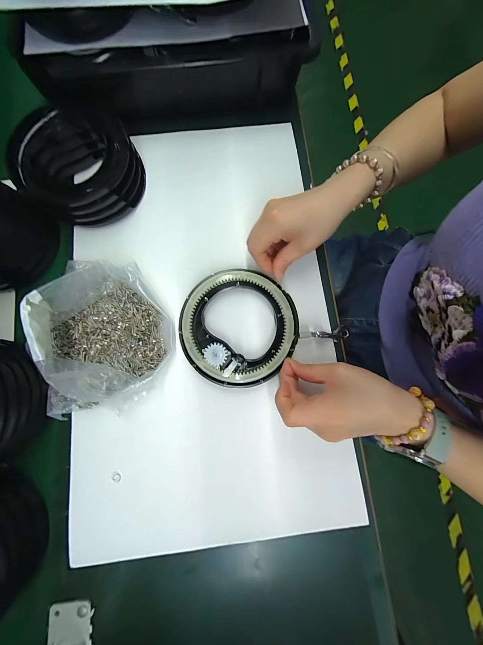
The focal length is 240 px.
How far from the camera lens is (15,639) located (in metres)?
0.282

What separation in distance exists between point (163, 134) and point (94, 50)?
3.96 inches

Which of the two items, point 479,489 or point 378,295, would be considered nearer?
point 479,489

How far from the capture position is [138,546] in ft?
0.844

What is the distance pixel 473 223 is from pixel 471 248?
0.063ft

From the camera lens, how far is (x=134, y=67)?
0.241 meters

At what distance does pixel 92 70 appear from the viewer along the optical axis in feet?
0.782

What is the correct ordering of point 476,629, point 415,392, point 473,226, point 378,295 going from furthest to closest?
1. point 476,629
2. point 378,295
3. point 415,392
4. point 473,226

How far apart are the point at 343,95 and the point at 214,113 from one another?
136.2cm

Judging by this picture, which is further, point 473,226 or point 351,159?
point 351,159

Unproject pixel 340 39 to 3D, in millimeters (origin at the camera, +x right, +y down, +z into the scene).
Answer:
(526, -1516, 1159)

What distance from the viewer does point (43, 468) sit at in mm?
280

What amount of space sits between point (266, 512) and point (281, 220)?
12.09 inches

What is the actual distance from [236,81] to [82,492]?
523mm

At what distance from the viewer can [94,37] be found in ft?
0.767

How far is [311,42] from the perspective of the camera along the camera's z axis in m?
0.247

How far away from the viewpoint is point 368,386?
8.69 inches

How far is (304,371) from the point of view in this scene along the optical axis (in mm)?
248

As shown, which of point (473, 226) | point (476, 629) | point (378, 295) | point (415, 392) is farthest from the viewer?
point (476, 629)

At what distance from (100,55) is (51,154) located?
123 mm

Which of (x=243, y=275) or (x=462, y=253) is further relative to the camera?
(x=243, y=275)

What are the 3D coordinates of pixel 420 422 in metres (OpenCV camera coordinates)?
(0.152, 0.083, 0.217)

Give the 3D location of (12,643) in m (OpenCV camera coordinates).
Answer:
(-0.251, 0.345, 0.280)
